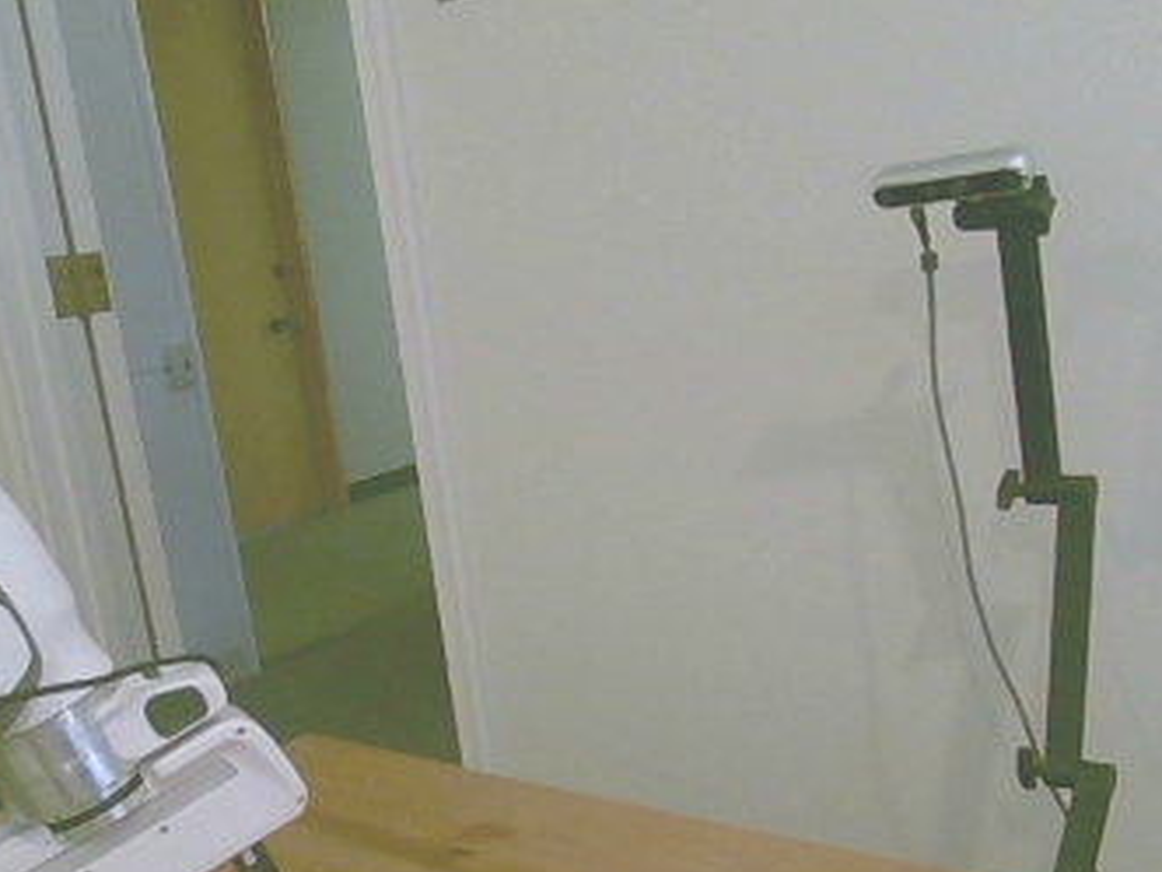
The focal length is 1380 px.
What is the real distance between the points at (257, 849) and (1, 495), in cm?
23.6
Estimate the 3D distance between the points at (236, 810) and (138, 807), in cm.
5.2
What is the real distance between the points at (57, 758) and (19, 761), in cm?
1.9
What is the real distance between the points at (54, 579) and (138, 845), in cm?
15.0
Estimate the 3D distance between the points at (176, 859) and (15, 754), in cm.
10.8
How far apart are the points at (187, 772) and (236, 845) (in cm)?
5.0
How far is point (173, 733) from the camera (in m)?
0.718
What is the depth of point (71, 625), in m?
0.701
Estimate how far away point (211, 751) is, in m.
0.741
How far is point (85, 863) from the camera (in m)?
0.725
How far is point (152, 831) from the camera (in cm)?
73.6
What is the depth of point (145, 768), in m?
0.730
